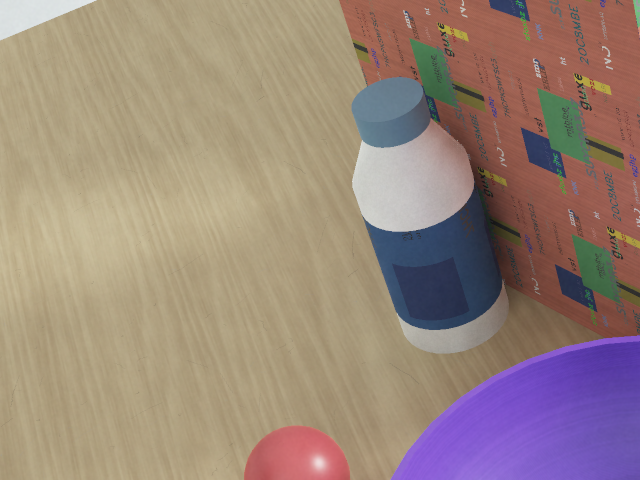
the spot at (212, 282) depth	72.4cm
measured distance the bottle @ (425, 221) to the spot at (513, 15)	10.2cm
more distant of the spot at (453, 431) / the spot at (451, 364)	the spot at (451, 364)
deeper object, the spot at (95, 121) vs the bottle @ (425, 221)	the spot at (95, 121)
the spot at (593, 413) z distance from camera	55.3cm
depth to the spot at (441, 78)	59.3cm
